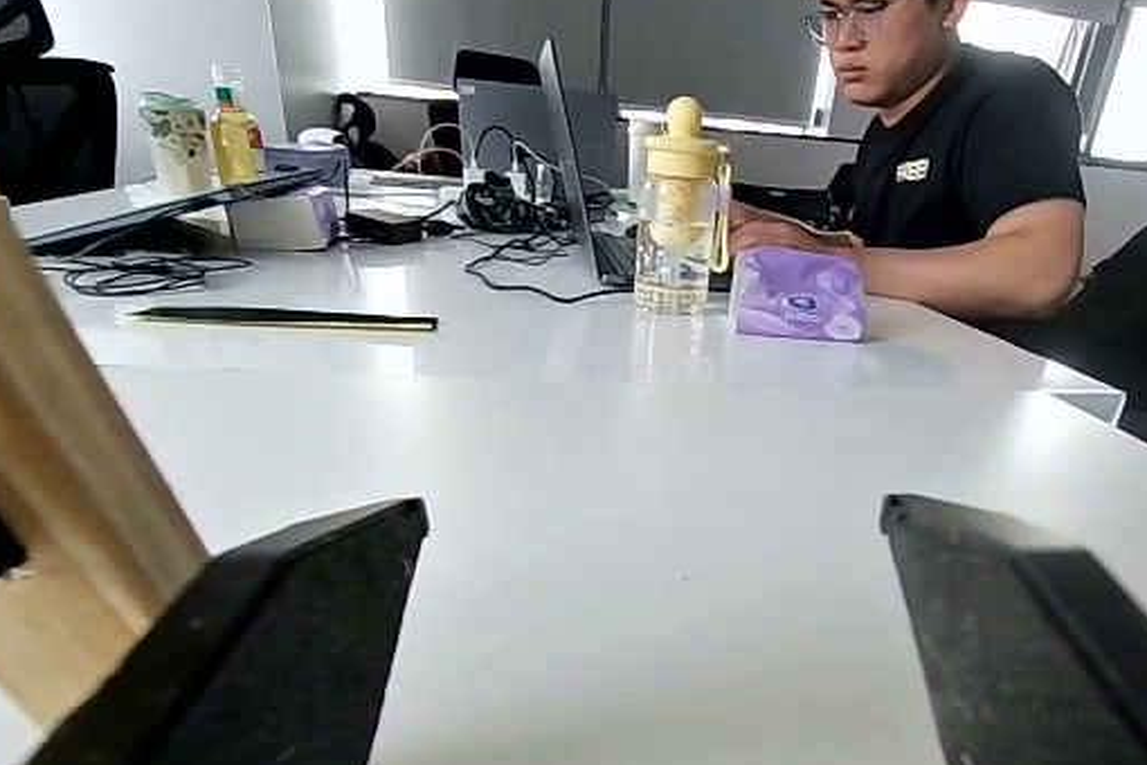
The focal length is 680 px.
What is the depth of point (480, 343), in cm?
53.0
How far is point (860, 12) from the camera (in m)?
0.846
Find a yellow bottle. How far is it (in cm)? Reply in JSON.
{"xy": [675, 208], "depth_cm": 62.4}
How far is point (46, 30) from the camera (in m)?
1.201
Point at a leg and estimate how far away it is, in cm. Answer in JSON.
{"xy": [52, 505], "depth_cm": 9.4}
